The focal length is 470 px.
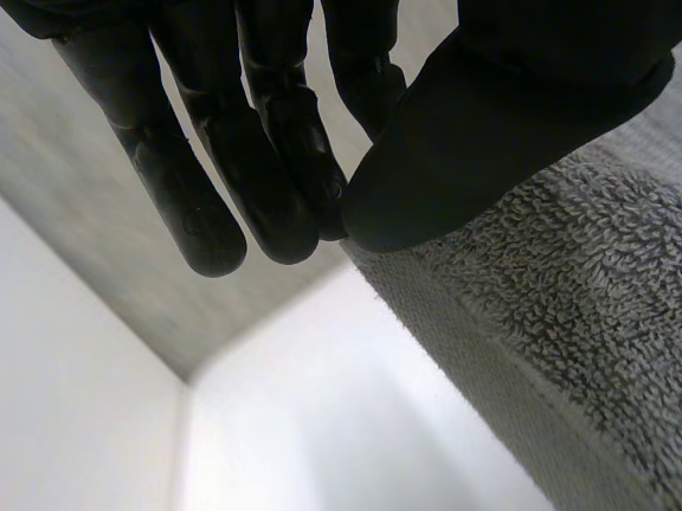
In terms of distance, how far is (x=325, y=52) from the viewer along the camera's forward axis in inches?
24.34

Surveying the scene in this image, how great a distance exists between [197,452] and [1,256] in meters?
0.303

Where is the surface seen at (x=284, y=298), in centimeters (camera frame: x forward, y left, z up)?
(70.6, 8.5, -6.6)

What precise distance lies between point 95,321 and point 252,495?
0.315 meters

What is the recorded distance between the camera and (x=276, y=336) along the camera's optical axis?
64.3 centimetres

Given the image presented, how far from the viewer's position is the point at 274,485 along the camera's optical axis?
40.7 cm

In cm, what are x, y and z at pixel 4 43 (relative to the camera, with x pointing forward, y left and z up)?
(53.2, 38.3, 24.2)

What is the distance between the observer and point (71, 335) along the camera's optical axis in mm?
516

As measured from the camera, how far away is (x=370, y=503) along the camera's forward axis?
334mm

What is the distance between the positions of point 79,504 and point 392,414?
0.269 meters

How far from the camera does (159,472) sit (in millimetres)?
489

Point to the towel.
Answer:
(578, 335)

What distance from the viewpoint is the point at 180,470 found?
1.688 feet

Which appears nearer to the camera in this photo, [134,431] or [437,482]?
[437,482]

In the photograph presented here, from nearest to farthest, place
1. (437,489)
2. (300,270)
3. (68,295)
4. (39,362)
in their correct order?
(437,489), (39,362), (68,295), (300,270)

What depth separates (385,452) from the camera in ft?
1.197

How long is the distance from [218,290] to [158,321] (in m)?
0.097

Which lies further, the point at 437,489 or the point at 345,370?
the point at 345,370
